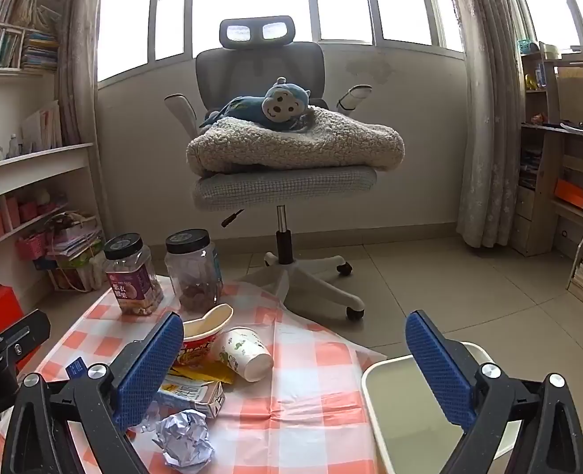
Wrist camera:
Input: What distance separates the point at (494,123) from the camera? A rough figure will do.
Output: 95 centimetres
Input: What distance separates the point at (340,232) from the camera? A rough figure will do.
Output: 144 centimetres
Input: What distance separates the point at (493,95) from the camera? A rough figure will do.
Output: 89 centimetres
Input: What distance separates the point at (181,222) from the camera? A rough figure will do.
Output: 140 centimetres
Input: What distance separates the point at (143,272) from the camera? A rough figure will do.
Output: 52 centimetres
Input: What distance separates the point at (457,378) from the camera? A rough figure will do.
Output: 6 centimetres
